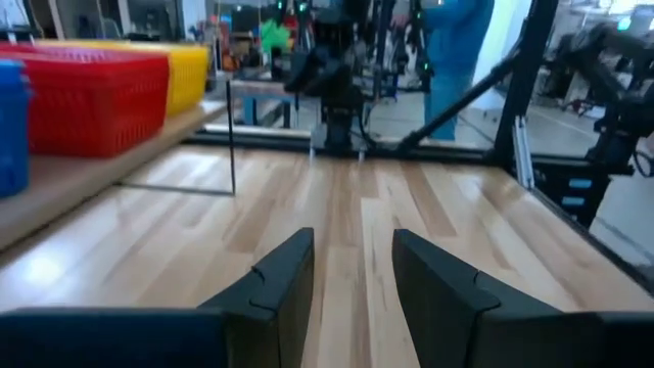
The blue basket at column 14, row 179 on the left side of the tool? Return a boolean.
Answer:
True
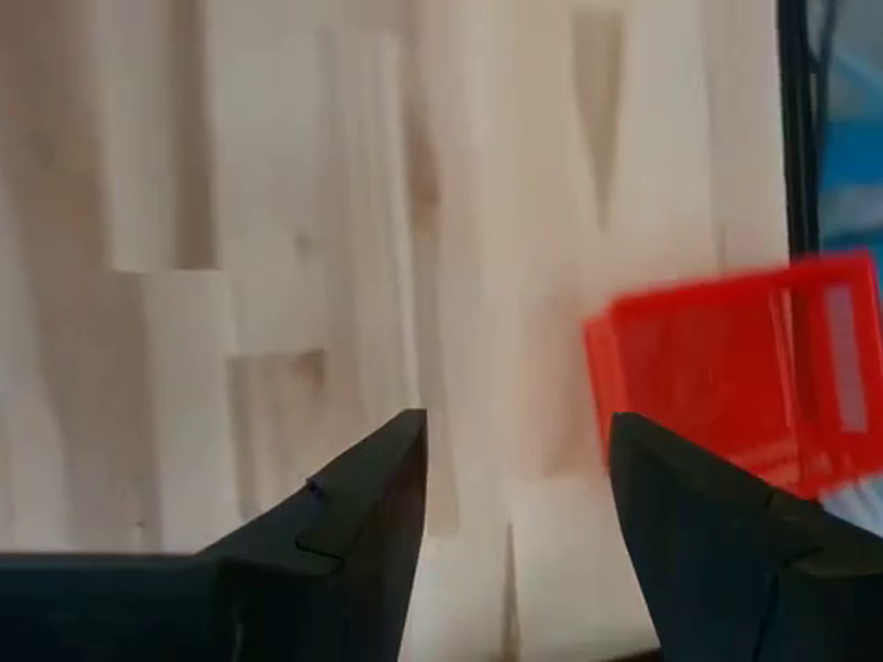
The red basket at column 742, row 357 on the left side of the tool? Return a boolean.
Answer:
False
